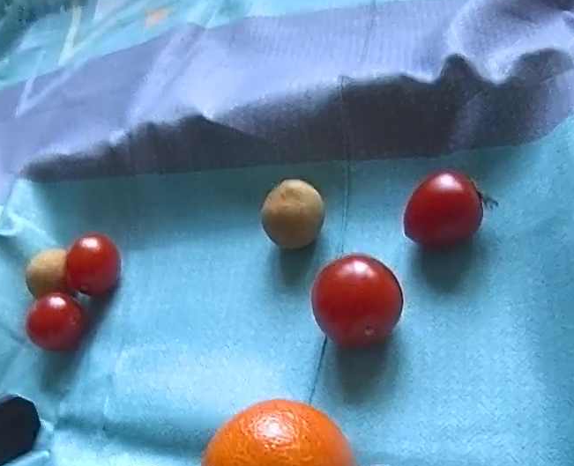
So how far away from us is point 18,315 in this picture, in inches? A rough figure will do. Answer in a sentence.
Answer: The depth of point 18,315 is 10 inches.
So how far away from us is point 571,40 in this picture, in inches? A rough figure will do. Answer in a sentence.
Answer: The depth of point 571,40 is 8 inches.
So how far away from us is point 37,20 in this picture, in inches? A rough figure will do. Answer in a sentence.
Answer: The depth of point 37,20 is 19 inches.
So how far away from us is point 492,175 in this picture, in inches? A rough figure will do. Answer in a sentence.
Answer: The depth of point 492,175 is 8 inches.
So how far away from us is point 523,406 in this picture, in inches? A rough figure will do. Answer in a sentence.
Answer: The depth of point 523,406 is 6 inches.
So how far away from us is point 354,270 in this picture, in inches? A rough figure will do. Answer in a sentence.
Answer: The depth of point 354,270 is 7 inches.
